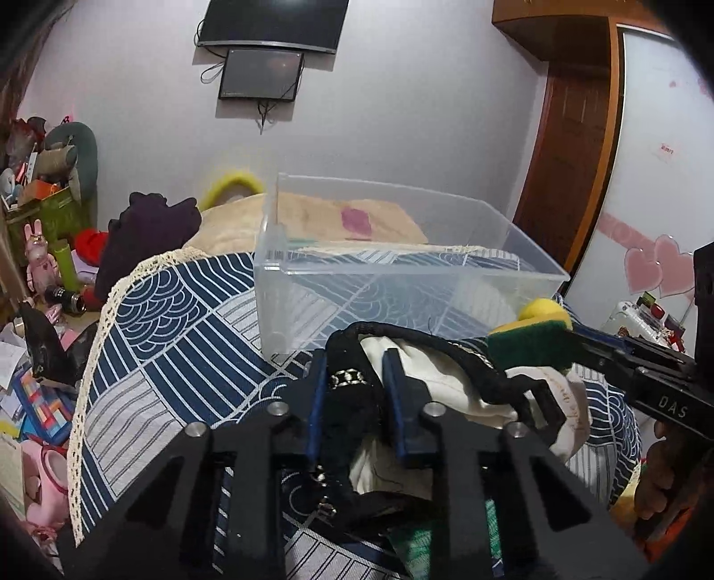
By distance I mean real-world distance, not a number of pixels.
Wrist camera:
Any idea how far point <184, 177> is from point <338, 414>?

roughly 1574 mm

Along the viewing direction, how far away is point <317, 379>?

roughly 96 mm

How distant is point <317, 379> from point <303, 133>?

roughly 1510 mm

For this image, is the camera closer to point <303, 133> or not, when compared with point <571, 301>? Reply YES or NO.

NO

Camera distance of point <342, 294>?

roughly 153 mm

Is point <184, 177> located more distant from the camera compared to point <521, 401>? Reply YES or NO.

YES

Estimate the distance between the camera and point <338, 414>.

roughly 92 mm

